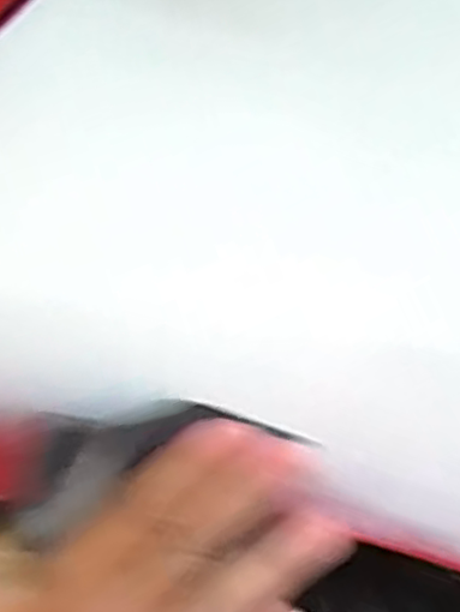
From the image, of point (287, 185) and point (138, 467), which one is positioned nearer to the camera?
point (138, 467)

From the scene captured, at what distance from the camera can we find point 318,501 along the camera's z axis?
0.291 metres

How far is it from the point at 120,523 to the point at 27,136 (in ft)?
0.523

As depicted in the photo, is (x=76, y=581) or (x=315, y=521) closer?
(x=76, y=581)

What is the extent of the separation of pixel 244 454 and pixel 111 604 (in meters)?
0.071

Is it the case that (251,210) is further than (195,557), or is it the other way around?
(251,210)

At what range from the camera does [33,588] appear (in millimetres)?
260

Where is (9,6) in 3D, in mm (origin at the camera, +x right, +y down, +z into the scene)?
(-85, -115, 263)

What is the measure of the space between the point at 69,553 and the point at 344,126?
0.733 ft

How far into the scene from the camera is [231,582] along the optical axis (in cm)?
28.6

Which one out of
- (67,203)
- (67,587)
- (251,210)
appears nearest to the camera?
(67,587)

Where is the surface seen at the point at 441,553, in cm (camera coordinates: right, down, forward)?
(8.3, 9.7, 30.4)

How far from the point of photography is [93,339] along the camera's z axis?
358 mm

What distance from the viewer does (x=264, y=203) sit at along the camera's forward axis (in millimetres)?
357

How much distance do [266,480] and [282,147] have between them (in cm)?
15.5

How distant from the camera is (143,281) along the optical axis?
360 millimetres

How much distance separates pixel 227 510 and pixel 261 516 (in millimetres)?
14

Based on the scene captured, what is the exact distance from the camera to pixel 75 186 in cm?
32.4

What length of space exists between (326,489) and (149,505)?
0.068 metres

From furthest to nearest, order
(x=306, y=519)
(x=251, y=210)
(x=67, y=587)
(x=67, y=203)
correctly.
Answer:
(x=251, y=210)
(x=67, y=203)
(x=306, y=519)
(x=67, y=587)

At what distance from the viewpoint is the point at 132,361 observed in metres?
0.370

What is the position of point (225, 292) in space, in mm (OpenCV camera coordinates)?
(-3, -8, 376)

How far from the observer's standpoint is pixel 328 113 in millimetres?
341
